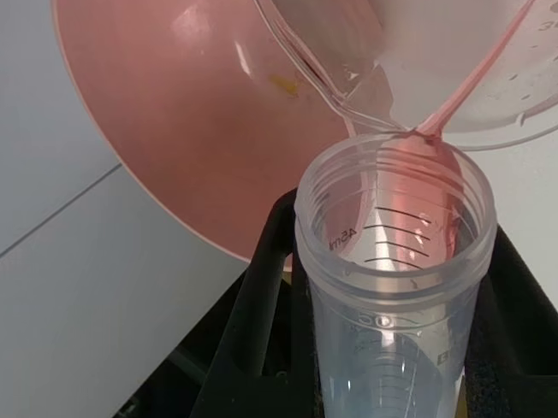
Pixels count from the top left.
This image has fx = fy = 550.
Q: Would you say the pink bowl near (179, 94) sits under 0.12 m away from the camera? True or false?
A: false
Q: quick check: point (59, 85) or point (38, 350) closer to cam?
A: Should be point (59, 85).
Q: closest to cam between point (29, 380) and point (199, 100)?
A: Should be point (199, 100).
